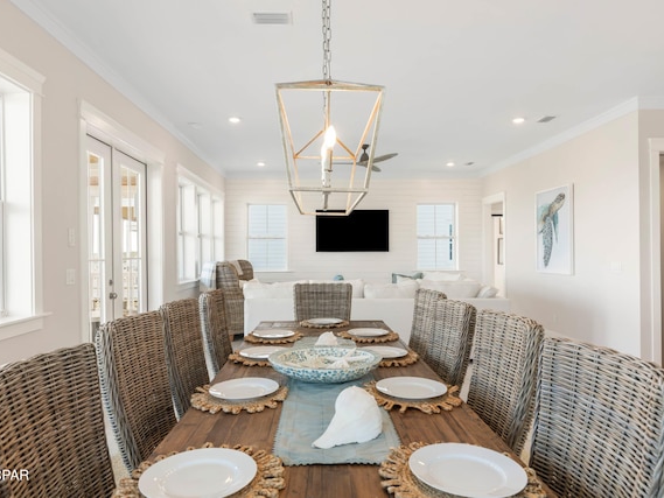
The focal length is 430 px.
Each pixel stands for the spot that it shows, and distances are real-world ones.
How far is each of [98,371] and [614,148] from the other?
17.5 ft

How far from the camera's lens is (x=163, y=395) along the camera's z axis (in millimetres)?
1557

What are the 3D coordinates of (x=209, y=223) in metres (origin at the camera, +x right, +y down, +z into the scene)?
(-2.10, -0.44, 7.35)

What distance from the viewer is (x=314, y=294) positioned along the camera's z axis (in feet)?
10.5

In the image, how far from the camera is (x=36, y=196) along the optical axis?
2.57 m

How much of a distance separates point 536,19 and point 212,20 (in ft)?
6.87

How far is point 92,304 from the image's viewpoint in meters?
3.64

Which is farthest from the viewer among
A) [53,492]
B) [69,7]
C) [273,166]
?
[273,166]

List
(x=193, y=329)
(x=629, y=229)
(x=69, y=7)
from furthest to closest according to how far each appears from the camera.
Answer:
(x=629, y=229)
(x=69, y=7)
(x=193, y=329)

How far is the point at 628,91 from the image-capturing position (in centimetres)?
422

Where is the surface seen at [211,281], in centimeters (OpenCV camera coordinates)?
(-173, 47, 618)

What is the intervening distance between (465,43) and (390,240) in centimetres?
550

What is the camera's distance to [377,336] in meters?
2.41

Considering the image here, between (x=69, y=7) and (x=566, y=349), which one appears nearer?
(x=566, y=349)

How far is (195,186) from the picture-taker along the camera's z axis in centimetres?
647

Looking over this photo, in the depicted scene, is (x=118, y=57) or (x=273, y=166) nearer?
(x=118, y=57)

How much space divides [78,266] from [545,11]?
11.7ft

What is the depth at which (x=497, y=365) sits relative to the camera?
158cm

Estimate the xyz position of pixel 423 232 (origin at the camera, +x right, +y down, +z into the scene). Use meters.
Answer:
(1.81, -0.33, 8.70)

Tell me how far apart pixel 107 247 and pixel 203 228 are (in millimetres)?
3387

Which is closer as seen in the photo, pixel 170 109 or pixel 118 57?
pixel 118 57

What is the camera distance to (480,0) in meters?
2.61

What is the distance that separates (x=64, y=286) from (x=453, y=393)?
2.67 m
